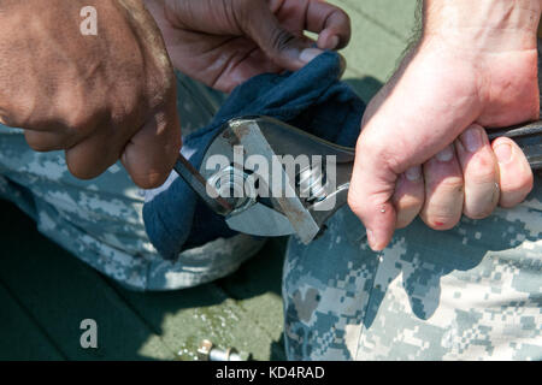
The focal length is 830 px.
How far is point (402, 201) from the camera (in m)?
0.511
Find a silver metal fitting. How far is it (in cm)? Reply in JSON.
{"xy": [218, 353], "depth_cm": 67.5}
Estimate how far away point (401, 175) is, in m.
0.510
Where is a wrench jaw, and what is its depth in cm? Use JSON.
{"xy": [282, 188], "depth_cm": 51.7}
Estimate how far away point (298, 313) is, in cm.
60.0
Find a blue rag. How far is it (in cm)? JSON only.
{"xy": [252, 98], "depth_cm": 59.5}
